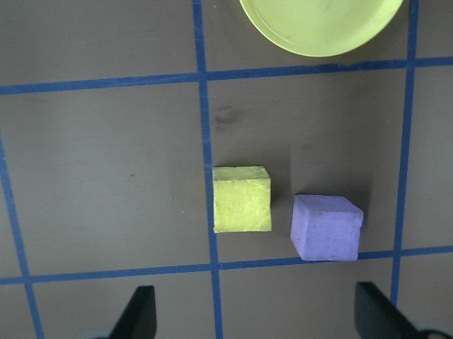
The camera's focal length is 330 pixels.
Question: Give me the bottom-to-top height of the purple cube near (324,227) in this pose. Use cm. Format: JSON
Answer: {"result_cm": 6.3}

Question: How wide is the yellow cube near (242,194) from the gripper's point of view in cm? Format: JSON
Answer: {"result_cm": 5.8}

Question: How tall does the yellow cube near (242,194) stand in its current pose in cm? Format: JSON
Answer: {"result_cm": 6.2}

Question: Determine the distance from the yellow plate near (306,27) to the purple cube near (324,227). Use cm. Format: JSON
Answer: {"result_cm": 21.6}

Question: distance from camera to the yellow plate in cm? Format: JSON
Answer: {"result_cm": 35.2}

